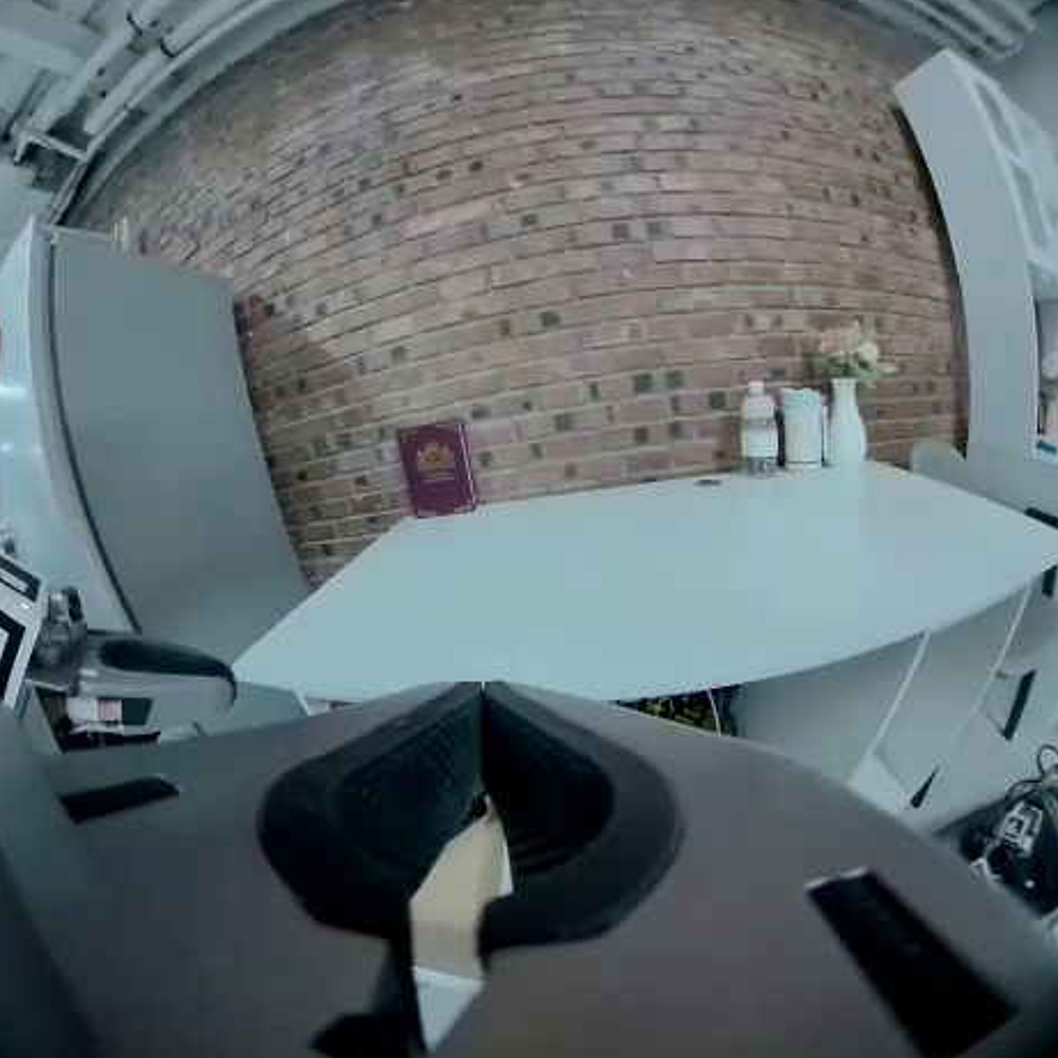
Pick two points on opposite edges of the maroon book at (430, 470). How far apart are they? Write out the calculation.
Physical span ≈ 15.7 cm
Edges: (405, 475), (468, 464)
Span in pixels = sqrt((468 - 405)^2 + (475 - 464)^2) = 64 px
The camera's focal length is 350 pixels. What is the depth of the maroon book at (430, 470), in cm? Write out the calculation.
Distance from the camera = focal length * physical span / span in pixels = 350 * 15.7 / 64 = 85.9 cm
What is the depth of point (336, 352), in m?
0.80
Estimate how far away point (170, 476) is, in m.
0.56
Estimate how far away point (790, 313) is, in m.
0.61
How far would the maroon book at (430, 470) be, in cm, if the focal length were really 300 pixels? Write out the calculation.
Distance from the camera = focal length * physical span / span in pixels = 300 * 15.7 / 64 = 73.6 cm
